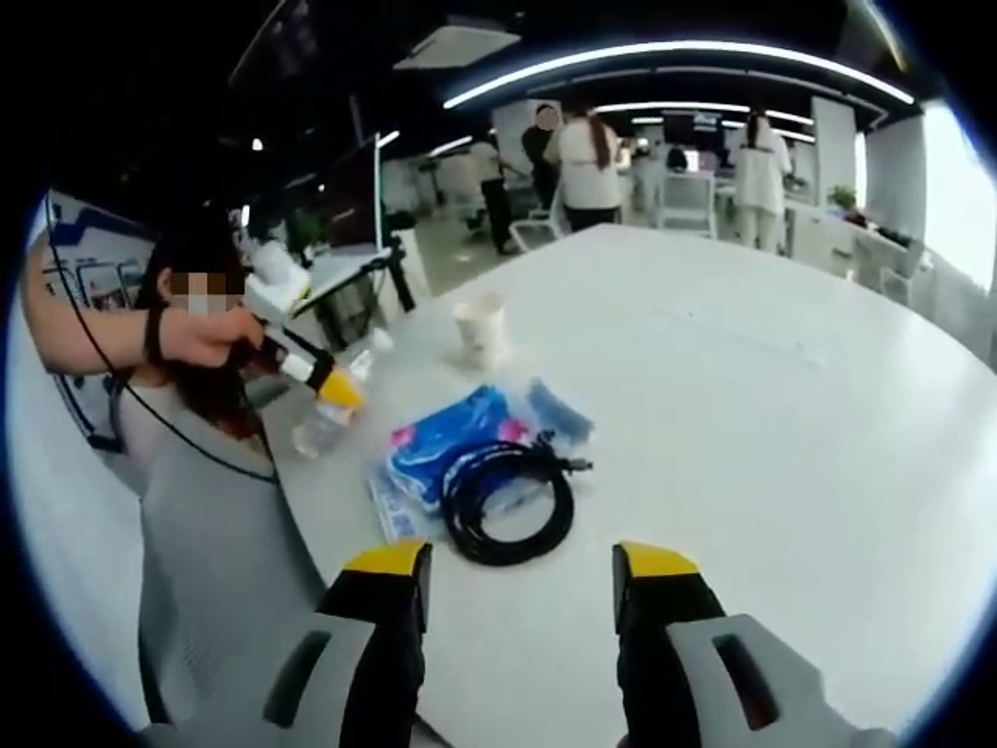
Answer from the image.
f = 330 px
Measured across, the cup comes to 2 in.
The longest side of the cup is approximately 4 in.
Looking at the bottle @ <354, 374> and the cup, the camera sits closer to the bottle.
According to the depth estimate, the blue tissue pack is 12 in from the camera.
